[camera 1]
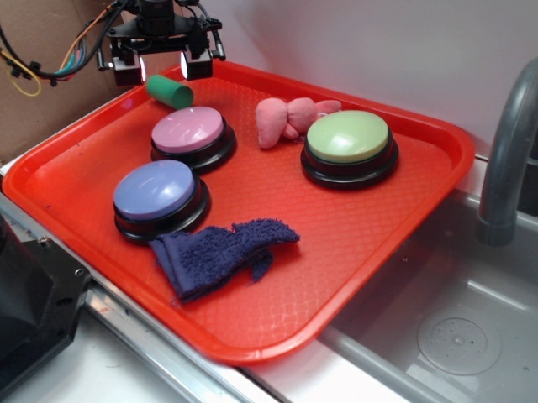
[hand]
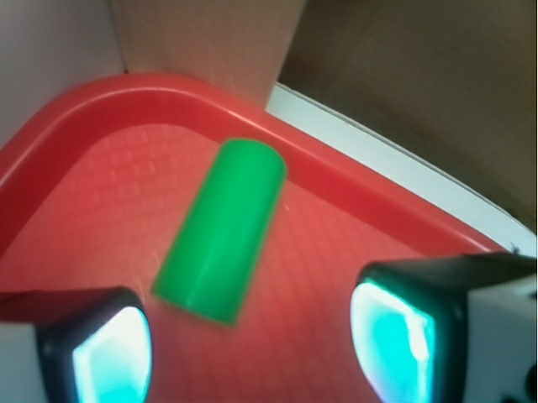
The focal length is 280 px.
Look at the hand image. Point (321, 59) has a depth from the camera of 6.1 inches.
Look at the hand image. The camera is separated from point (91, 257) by 4.7 inches.
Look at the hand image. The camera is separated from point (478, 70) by 4.9 inches.
